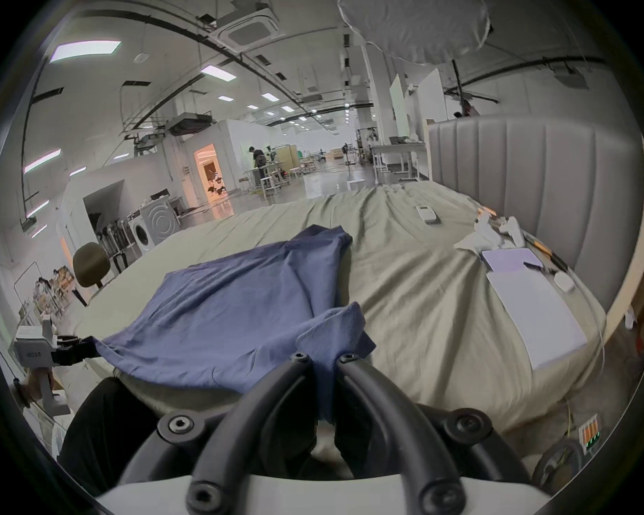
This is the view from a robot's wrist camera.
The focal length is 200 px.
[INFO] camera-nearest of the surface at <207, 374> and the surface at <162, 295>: the surface at <207, 374>
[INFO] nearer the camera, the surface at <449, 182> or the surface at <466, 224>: the surface at <466, 224>
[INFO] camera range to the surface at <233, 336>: 30.9 cm
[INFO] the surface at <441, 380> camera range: 17.8 cm
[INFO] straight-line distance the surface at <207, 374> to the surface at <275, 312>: 16.6 cm
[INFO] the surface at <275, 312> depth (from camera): 34.6 cm
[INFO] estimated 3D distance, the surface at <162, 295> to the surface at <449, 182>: 126.0 cm
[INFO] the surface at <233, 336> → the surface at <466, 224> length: 66.5 cm
